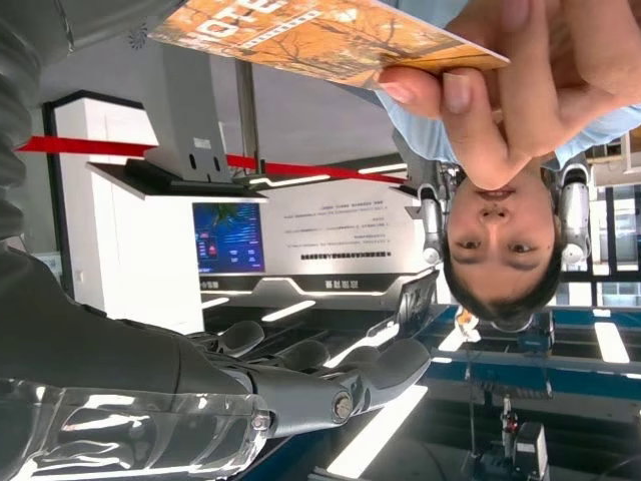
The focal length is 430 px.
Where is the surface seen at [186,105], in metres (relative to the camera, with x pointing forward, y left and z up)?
(1.310, 0.407, 0.410)

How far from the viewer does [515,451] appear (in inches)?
67.12

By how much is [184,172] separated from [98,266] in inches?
86.60

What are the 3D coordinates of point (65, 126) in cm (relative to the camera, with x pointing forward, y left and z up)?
(304.5, 182.1, 81.3)

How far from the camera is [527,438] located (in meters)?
1.71

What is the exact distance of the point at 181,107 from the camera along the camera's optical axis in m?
1.30

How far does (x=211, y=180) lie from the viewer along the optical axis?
1.34 metres

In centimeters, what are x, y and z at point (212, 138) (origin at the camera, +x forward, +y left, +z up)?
(136.6, 34.1, 32.2)

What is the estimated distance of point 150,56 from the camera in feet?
4.26

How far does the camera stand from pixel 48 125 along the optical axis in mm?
3099

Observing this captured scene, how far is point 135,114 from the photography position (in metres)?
3.23

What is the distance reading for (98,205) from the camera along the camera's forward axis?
3.08 m

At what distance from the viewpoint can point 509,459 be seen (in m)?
1.75
